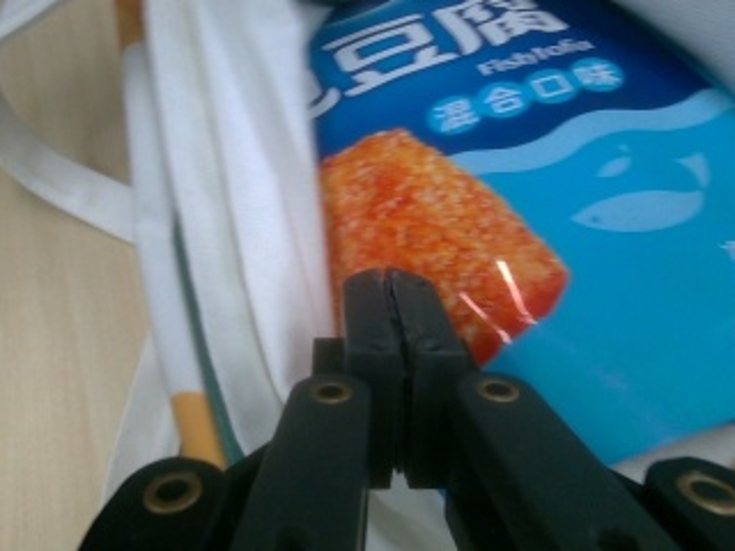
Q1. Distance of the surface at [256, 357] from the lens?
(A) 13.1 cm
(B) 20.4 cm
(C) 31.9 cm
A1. (A)

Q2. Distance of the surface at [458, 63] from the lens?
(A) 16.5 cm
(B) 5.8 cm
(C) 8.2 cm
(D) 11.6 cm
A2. (A)

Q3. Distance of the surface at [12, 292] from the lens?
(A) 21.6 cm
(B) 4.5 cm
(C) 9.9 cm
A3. (A)

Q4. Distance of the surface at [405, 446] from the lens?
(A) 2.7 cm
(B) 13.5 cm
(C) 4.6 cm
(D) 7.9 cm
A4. (D)

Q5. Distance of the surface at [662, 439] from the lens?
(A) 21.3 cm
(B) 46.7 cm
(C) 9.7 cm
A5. (C)

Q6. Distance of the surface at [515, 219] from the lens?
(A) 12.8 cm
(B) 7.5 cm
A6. (A)

